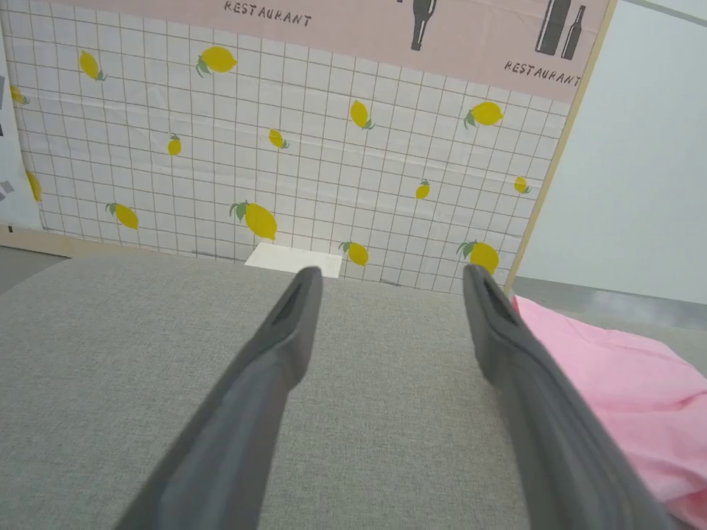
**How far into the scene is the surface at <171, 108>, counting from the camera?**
814 millimeters or so.

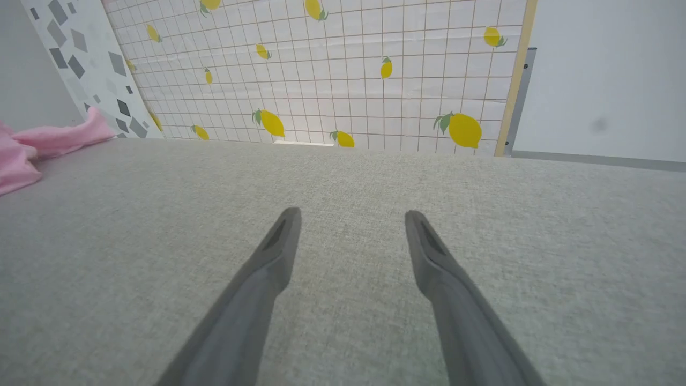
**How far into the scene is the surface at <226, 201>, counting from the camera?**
196 millimeters or so.

